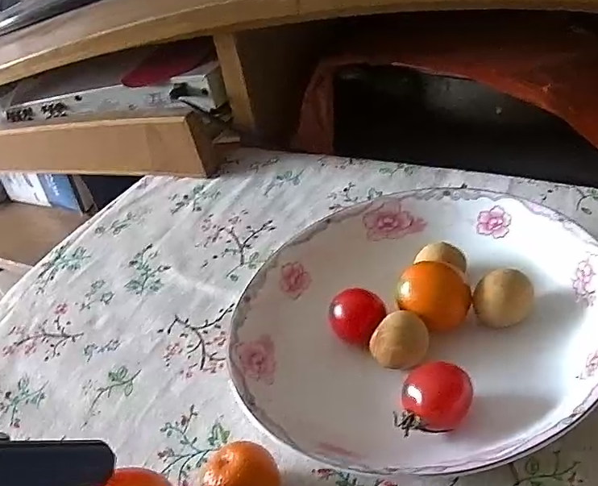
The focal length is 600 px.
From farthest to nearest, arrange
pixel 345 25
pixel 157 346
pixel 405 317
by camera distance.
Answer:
pixel 345 25, pixel 157 346, pixel 405 317

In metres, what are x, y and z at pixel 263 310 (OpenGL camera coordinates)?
(-0.018, -0.034, -0.304)

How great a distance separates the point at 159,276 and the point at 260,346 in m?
0.133

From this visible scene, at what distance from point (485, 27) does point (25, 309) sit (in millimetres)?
418

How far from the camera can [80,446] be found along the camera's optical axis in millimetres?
210

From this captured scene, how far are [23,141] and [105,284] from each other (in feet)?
0.985

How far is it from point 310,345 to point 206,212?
0.184 metres

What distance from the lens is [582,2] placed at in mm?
318

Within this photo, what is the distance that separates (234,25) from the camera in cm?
42.3

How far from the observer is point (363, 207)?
0.342m

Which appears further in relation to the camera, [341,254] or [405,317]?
[341,254]

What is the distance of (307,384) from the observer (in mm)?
277

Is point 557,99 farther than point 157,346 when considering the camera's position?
Yes

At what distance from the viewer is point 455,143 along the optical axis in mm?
483

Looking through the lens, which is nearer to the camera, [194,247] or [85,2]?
[194,247]

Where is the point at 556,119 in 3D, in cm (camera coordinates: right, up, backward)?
(20.1, 10.7, -44.8)

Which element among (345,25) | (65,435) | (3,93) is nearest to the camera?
(65,435)

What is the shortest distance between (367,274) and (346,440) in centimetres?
10.9

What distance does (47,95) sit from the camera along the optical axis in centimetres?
63.0

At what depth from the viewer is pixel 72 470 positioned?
0.674 ft

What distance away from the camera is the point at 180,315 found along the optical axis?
0.357 m

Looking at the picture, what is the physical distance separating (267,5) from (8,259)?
59.1cm

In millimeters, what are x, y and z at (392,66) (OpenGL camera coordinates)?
(73, 149, -483)
